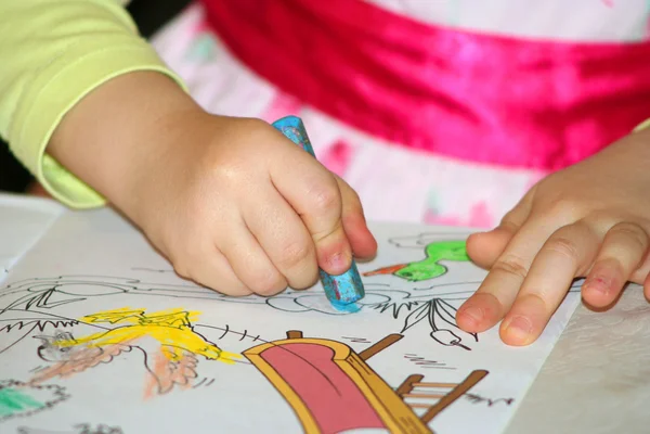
### Check the length of the blue crayon. Give it in centimetres. Leave out the unit.
6.0

### What's the z-distance of the blue crayon from the camera (centimetres)? Leave out the unit.
40.5

### I need the width of the blue crayon. Give it in centimetres. Leave out the unit.
1.0

